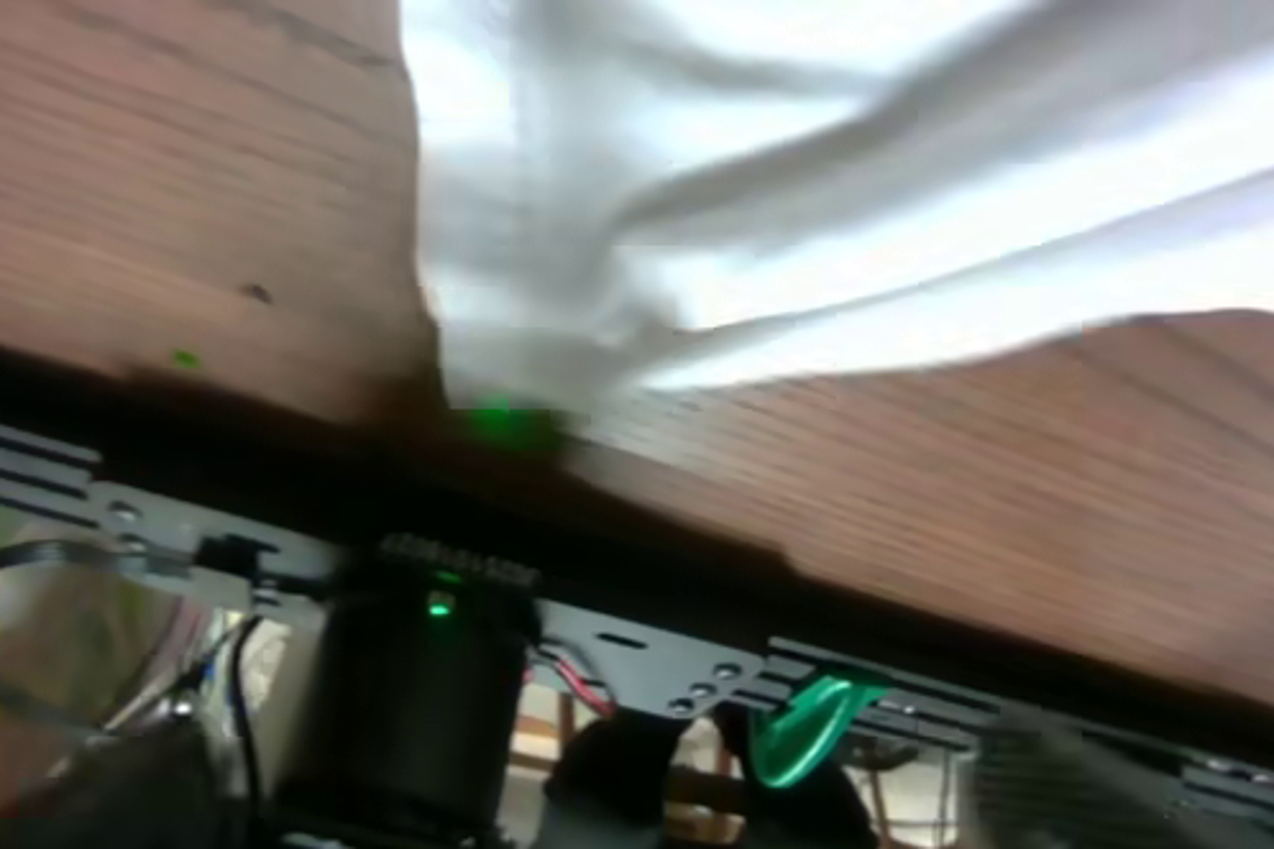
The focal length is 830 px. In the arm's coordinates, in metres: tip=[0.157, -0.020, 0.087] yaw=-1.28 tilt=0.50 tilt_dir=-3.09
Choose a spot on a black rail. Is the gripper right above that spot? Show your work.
Black rail: at (29, 448)
Where the gripper would land: (664, 205)
Gap right in the image: about -0.172 m
Gap up in the image: about -0.089 m
Image right, in the arm's axes = (cos(yaw), sin(yaw)) = (cos(-1.28), sin(-1.28)) = (0.287, -0.958)
Image up, in the arm's axes = (-sin(yaw), cos(yaw)) = (0.958, 0.287)
Move = gap right * image right + gap up * image up = -0.172 * (0.287, -0.958) + (-0.089) * (0.958, 0.287) = (-0.135, 0.139) m
Target = tip + move = (0.157, -0.020) + (-0.135, 0.139) = (0.022, 0.119) m
Length of the move = sqrt((-0.135)^2 + 0.139^2) = 0.194 m
Lined up (within 0.02 m)? 0.194 >= 0.02, so no
